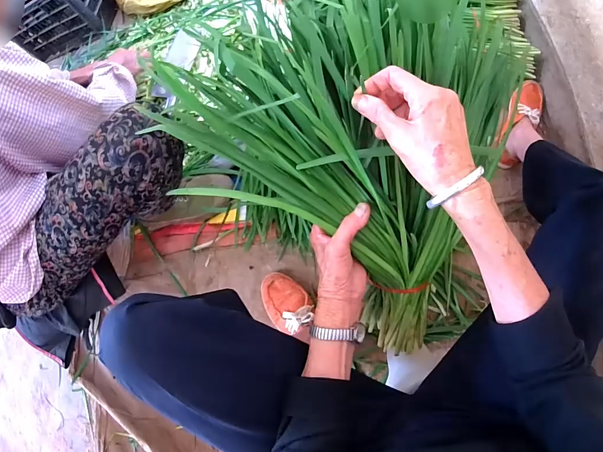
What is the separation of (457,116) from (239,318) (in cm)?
29.8

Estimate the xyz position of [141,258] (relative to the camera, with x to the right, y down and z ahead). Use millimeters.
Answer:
(-385, 73, 793)

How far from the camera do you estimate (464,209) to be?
259 mm

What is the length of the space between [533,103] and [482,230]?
25.26 inches

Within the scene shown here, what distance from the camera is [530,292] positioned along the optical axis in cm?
25.6

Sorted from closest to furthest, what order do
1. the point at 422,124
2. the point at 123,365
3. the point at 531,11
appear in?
the point at 422,124 < the point at 123,365 < the point at 531,11

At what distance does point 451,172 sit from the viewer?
0.841 feet

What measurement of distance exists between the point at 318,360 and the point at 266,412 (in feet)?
0.274

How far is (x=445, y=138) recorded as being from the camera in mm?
256

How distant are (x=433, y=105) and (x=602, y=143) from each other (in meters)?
0.546

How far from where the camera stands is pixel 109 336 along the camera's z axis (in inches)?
12.21

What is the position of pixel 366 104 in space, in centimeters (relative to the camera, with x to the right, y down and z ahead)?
(5.6, -10.7, 29.7)

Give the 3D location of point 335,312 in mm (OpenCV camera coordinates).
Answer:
(38, 97, 390)

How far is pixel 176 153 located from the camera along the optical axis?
1.383ft

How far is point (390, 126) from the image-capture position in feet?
0.923

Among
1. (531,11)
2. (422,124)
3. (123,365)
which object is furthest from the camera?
(531,11)

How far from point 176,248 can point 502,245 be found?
27.29 inches

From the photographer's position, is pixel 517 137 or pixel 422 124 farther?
pixel 517 137

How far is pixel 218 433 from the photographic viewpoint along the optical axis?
0.331m

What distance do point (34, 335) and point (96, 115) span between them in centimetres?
49.0

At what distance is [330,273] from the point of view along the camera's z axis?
1.277ft

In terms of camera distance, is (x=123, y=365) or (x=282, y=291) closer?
(x=123, y=365)
